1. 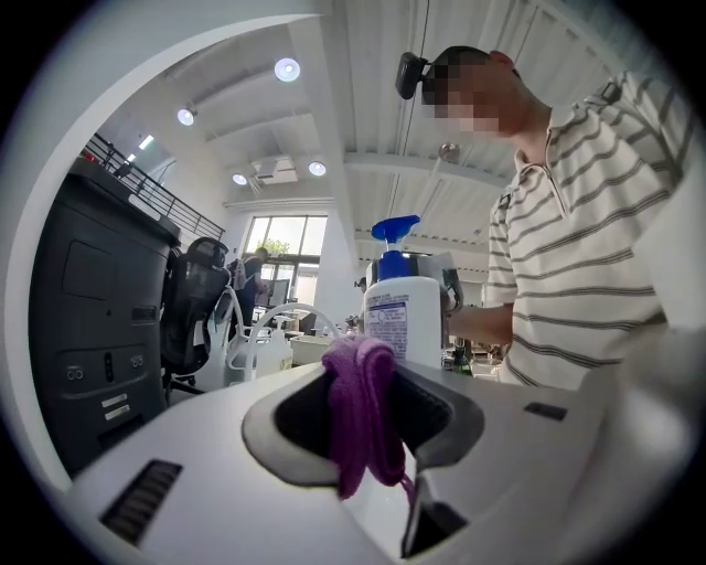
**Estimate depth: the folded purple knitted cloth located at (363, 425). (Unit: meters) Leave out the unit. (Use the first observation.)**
0.07

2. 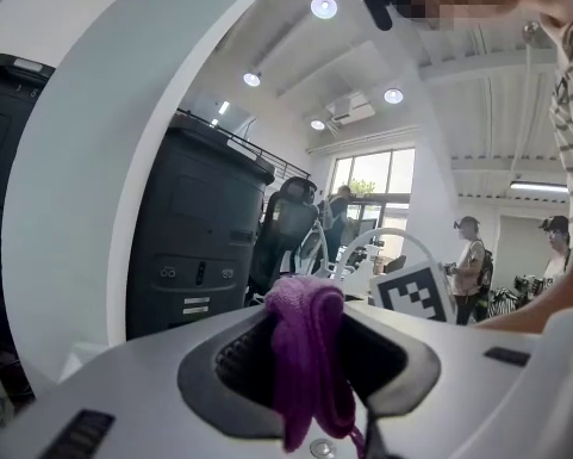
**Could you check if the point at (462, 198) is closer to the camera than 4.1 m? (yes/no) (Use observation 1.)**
Yes

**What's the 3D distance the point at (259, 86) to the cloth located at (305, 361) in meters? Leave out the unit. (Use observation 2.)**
6.77

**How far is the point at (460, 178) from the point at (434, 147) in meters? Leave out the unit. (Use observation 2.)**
1.27

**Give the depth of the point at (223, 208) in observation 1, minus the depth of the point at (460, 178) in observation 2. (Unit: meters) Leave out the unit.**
2.55

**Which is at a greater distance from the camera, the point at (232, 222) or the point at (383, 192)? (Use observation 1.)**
point at (232, 222)

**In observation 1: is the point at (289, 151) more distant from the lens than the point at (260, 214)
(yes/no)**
No

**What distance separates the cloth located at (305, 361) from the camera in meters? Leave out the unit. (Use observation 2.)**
0.08

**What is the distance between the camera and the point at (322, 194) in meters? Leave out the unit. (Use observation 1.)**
4.98

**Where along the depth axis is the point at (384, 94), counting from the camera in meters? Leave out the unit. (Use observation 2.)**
3.64

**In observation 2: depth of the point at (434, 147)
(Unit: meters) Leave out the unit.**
1.82

